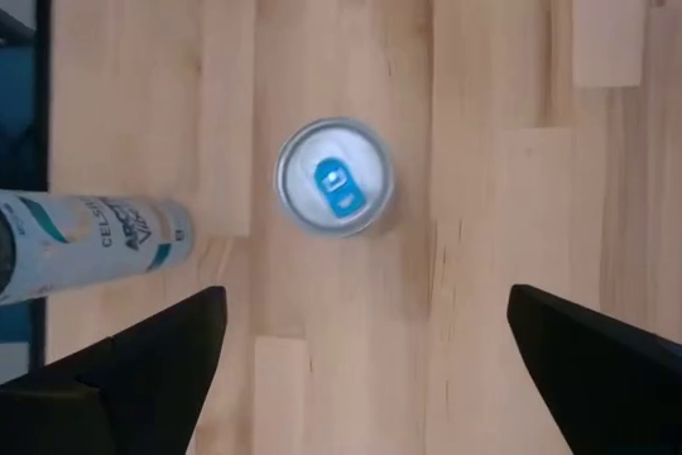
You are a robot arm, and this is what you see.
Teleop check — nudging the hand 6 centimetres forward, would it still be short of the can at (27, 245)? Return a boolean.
true
